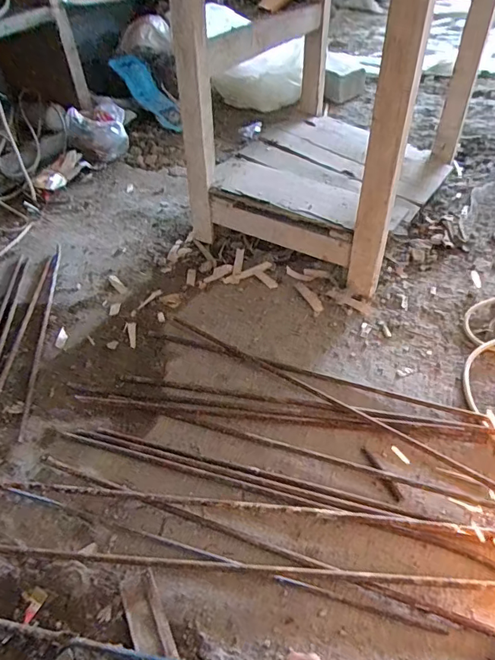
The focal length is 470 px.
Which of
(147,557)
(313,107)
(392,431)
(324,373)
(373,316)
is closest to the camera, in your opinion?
(147,557)

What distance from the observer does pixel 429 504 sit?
0.641 meters

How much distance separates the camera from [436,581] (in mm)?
560

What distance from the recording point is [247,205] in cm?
101.1

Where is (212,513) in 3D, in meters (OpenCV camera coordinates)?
(-0.048, 0.249, 0.636)

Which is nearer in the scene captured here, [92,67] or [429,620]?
[429,620]

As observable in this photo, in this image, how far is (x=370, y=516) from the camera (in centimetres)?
62.3

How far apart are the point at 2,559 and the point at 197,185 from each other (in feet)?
2.525

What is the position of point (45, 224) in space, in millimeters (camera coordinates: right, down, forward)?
(-523, -274, 1210)

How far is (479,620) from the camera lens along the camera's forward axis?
541 millimetres

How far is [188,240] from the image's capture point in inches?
44.72

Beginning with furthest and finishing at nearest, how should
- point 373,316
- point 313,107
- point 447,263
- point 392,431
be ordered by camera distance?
1. point 313,107
2. point 447,263
3. point 373,316
4. point 392,431

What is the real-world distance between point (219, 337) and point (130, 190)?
65.6 cm

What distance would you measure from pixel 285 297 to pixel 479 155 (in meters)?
0.889

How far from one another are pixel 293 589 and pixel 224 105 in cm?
170.8

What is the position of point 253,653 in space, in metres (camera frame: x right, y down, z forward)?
(0.006, 0.367, 0.531)

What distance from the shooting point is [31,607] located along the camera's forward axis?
0.577 metres

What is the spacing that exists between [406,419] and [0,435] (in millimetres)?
653

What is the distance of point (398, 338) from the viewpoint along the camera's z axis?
870 mm

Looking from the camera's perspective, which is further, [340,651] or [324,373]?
[324,373]

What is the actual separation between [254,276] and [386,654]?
0.713 meters

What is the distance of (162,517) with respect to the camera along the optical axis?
64.3 cm

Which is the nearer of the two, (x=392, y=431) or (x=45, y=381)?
(x=392, y=431)
